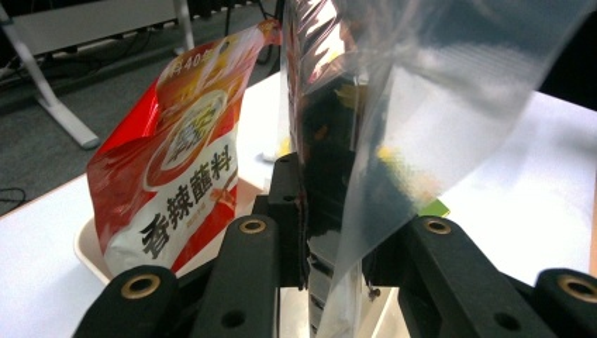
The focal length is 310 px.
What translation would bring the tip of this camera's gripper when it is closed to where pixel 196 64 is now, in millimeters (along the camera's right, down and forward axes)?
(-58, -58, 31)

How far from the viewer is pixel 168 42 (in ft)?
6.54

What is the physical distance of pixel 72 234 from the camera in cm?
29.9

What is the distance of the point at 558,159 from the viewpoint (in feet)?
1.46

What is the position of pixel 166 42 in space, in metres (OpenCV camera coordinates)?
(-0.863, -0.828, 1.990)

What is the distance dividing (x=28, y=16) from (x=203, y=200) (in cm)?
153.3

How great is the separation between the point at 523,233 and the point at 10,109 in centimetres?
192.9

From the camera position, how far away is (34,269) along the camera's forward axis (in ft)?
0.89

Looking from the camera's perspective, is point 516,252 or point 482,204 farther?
point 482,204

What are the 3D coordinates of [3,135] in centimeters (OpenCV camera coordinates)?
(-124.3, -14.1, 128.0)

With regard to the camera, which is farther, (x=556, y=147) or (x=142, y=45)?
(x=142, y=45)

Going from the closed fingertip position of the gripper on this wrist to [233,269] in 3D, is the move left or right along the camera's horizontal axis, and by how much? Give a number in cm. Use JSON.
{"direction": "left", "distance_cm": 2.2}

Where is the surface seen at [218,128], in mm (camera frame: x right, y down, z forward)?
(-61, -31, 233)

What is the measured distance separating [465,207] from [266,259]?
367 mm

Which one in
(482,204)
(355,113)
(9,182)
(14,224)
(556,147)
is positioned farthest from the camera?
(9,182)

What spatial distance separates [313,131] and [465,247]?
42 millimetres

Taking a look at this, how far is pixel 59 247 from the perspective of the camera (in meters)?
0.29

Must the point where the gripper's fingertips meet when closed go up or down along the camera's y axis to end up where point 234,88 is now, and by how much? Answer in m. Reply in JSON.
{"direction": "up", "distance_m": 0.064}

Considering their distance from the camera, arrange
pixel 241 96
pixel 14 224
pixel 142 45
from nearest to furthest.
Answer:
pixel 241 96
pixel 14 224
pixel 142 45

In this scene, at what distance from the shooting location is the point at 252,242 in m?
0.07

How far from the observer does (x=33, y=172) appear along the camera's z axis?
1168 millimetres

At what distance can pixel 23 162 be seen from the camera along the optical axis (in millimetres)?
1194

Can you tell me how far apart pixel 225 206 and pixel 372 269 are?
0.707 ft

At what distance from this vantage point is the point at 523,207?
372 millimetres

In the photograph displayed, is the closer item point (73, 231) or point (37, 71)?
point (73, 231)

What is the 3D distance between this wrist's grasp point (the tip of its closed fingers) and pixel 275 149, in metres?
0.28

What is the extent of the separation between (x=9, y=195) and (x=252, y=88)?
3.736ft
